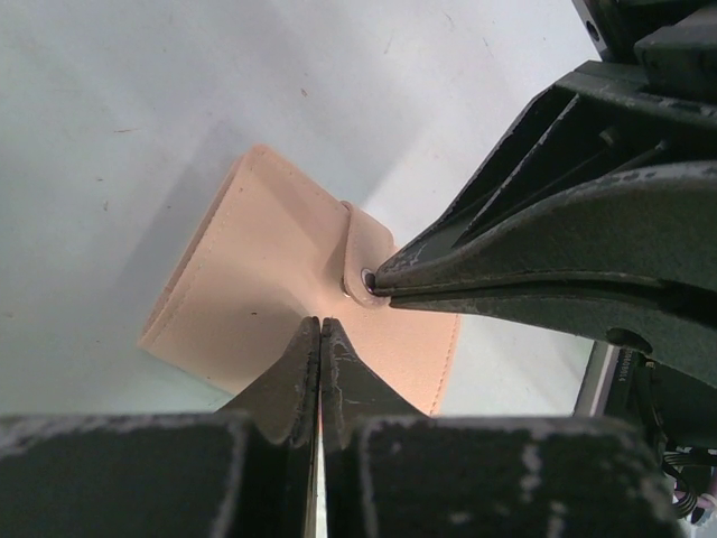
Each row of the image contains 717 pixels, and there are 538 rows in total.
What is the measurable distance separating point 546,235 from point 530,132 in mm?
55

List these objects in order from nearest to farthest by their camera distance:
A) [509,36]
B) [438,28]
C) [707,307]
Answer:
[707,307] → [438,28] → [509,36]

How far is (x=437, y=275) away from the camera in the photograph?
134 millimetres

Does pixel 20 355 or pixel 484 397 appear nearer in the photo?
pixel 20 355

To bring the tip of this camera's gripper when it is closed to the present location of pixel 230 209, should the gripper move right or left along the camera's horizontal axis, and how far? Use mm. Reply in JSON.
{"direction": "left", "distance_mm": 27}

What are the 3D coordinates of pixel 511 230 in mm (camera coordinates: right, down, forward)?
(32, -8, 105)

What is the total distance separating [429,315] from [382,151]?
3.23 inches

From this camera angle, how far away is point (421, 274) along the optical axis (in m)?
0.138

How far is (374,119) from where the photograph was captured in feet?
0.729

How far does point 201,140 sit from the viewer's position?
6.53 inches

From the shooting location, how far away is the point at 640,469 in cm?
3.3

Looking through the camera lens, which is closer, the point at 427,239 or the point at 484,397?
the point at 427,239

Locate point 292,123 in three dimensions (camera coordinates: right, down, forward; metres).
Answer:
(-0.027, -0.058, 0.192)

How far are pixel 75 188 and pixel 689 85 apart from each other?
0.489 feet

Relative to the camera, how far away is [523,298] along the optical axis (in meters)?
0.116

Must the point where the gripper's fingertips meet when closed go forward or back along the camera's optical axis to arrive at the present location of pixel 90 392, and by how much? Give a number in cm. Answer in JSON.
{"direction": "back", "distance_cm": 1.9}

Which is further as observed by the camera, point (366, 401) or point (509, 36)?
point (509, 36)

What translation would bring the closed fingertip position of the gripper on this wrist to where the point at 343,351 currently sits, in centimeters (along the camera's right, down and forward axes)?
(0.8, 0.1, -3.6)

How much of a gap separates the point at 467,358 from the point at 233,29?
174 millimetres

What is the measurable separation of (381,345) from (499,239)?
0.234 ft

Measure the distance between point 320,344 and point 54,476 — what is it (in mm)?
91

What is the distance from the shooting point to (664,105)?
3.25 inches

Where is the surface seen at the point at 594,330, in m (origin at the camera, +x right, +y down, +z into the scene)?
(0.051, 0.013, 0.108)

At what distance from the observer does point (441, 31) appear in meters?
0.268

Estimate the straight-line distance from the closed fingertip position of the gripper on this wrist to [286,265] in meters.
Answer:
0.023

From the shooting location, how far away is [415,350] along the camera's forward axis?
176mm

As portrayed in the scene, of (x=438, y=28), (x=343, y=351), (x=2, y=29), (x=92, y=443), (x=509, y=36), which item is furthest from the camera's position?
(x=509, y=36)
